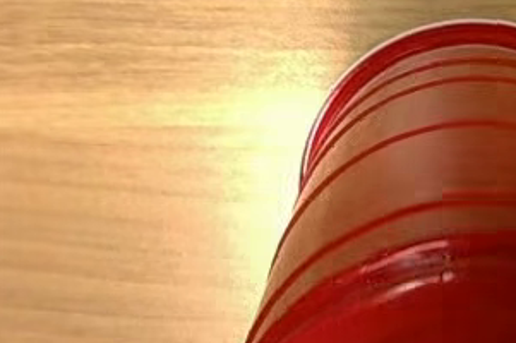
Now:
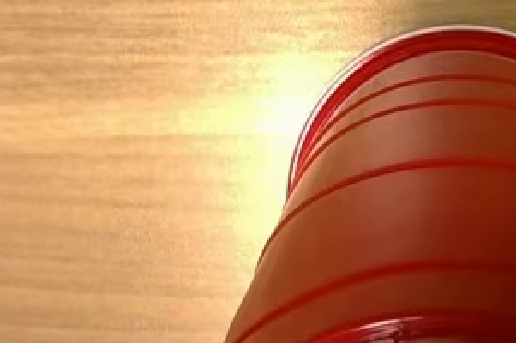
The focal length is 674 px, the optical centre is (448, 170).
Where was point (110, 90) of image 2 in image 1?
[161, 80]
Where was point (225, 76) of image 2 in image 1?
[274, 70]
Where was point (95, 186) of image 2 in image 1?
[140, 174]
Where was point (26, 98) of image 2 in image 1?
[79, 86]
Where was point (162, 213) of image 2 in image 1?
[204, 203]
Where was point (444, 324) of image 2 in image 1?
moved
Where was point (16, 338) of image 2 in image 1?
[51, 324]
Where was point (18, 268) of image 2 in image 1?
[58, 254]
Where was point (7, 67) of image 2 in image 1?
[63, 55]
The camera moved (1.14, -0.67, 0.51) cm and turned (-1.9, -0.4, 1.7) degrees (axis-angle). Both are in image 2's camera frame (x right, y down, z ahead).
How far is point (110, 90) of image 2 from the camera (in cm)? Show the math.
In image 1: (161, 80)
Lens distortion: small
With the camera's turn undone = (161, 80) rotated by (1.9, 0.4, -1.7) degrees = (162, 66)
Disparity in x = 162 − 110 = 52 px
Pixels from centre = 162 − 448 = -286 px
Depth = (focal length × move right − pixels from centre × move ahead) ÷ disparity = (674 × 1.14 − (-286) × 0.51) ÷ 52 = (768.36 − (-145.86)) ÷ 52 = 914.22 ÷ 52 = 17.6 cm
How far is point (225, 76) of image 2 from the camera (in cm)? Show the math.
In image 1: (274, 70)
Lens distortion: small
With the camera's turn undone = (274, 70) rotated by (1.9, 0.4, -1.7) degrees = (275, 52)
Disparity in x = 275 − 225 = 50 px
Pixels from centre = 275 − 448 = -173 px
Depth = (focal length × move right − pixels from centre × move ahead) ÷ disparity = (674 × 1.14 − (-173) × 0.51) ÷ 50 = (768.36 − (-88.23)) ÷ 50 = 856.59 ÷ 50 = 17.1 cm
